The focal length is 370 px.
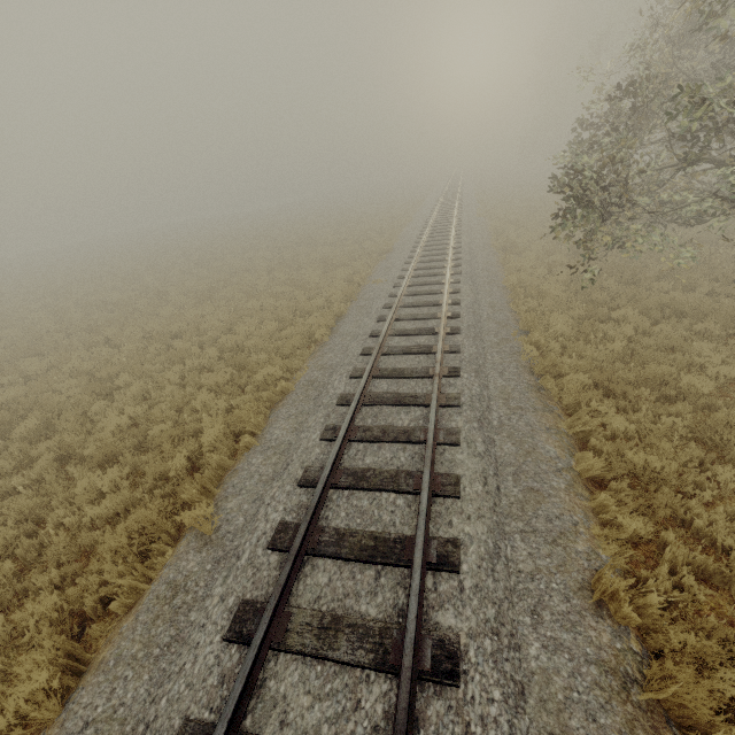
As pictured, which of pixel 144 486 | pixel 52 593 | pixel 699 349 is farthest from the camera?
pixel 699 349

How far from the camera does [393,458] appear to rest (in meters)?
6.05

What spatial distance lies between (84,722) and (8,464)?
6.71 meters

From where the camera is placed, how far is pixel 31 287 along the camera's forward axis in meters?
26.6

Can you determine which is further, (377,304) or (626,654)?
(377,304)

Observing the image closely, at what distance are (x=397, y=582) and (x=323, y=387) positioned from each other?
4.99m

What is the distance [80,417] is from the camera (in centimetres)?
952

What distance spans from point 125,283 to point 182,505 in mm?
20824

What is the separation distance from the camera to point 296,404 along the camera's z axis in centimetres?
815

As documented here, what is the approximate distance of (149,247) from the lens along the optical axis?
34.9 metres

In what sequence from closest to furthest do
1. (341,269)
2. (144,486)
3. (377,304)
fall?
1. (144,486)
2. (377,304)
3. (341,269)

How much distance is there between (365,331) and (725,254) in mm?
12893

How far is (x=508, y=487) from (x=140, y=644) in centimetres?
505

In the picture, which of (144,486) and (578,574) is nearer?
(578,574)

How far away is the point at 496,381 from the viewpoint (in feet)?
25.7

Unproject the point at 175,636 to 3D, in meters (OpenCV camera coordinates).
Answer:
(-2.23, 3.12, 4.26)

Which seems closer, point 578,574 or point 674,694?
point 674,694

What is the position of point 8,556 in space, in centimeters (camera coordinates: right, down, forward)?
(-594, 313, 609)

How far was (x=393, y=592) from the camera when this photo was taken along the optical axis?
4211 mm

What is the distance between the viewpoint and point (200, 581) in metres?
4.81

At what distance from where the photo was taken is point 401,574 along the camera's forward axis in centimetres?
437
